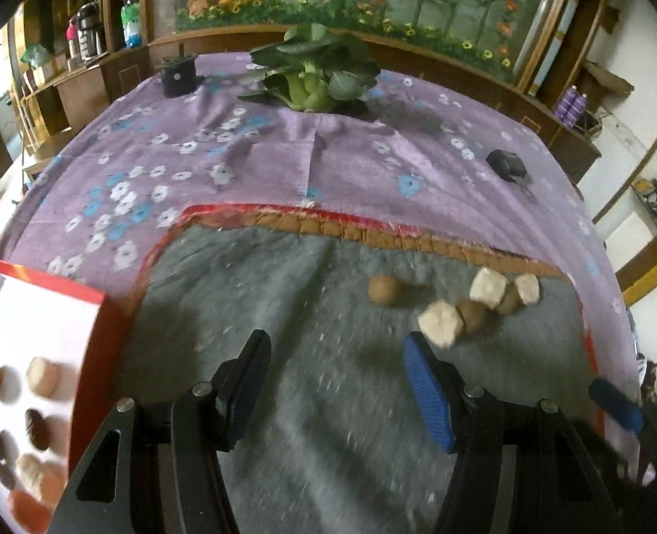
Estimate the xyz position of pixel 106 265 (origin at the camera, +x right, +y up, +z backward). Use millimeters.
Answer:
(-177, 2, -166)

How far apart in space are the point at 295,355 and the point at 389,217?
129 millimetres

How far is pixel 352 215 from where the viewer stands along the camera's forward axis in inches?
8.16

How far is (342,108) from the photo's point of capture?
309mm

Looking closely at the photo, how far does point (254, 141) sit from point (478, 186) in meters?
0.26

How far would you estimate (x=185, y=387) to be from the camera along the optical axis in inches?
5.07

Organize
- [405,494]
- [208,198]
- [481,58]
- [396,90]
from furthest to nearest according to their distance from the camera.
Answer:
1. [481,58]
2. [396,90]
3. [208,198]
4. [405,494]

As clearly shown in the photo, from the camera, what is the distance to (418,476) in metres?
0.12

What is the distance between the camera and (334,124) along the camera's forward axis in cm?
28.0

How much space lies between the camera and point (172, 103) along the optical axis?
31.0 cm

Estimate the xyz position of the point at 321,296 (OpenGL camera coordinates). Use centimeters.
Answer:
(-0.5, -1.8, -17.1)

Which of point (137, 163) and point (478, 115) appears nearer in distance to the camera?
point (137, 163)

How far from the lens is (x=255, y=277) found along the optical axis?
17.2 centimetres

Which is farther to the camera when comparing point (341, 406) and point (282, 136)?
point (282, 136)

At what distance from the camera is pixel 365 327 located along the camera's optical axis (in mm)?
165

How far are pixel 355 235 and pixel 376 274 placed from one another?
0.03 metres

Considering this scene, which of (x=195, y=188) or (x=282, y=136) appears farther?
(x=282, y=136)

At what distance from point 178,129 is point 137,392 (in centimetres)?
29.0

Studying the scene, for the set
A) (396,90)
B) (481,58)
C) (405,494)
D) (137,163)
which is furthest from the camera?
(481,58)

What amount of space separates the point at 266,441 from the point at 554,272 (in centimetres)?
28.2

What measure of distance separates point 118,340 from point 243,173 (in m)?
0.17

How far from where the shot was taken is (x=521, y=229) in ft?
0.81

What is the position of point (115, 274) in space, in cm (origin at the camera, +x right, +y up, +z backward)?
(-16.3, -0.5, -16.4)
